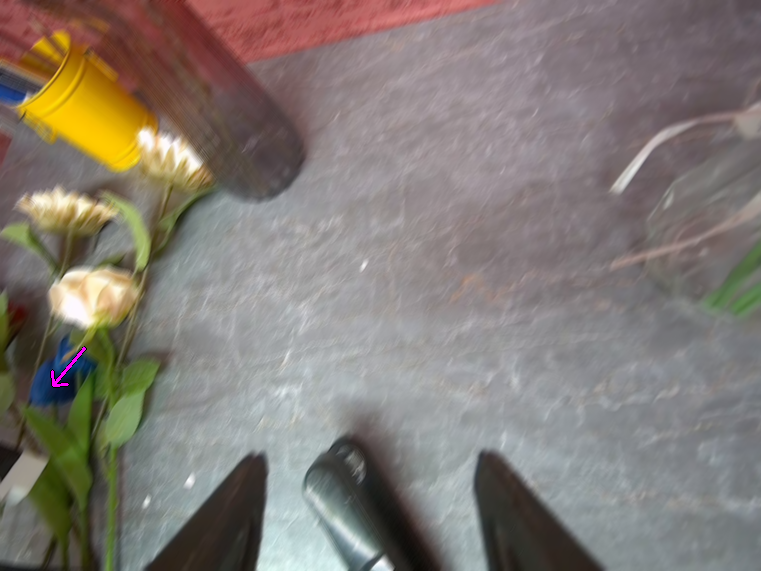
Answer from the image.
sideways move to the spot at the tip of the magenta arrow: 13 inches to the left
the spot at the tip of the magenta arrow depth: 14 inches
